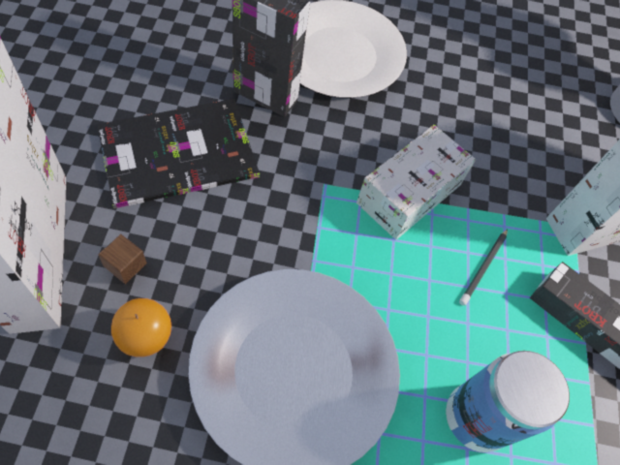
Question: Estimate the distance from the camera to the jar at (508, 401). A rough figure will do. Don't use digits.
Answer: twenty-one inches

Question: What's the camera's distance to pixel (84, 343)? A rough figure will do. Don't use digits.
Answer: twenty-six inches

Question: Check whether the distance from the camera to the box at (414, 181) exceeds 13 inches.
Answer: yep

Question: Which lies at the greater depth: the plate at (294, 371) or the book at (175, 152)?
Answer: the book

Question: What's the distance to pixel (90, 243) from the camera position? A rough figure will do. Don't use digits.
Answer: twenty-eight inches

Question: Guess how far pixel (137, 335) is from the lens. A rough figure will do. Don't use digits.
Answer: twenty-four inches

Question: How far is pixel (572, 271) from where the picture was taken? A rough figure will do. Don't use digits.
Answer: twenty-eight inches

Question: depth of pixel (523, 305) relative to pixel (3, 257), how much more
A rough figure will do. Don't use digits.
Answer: nine inches

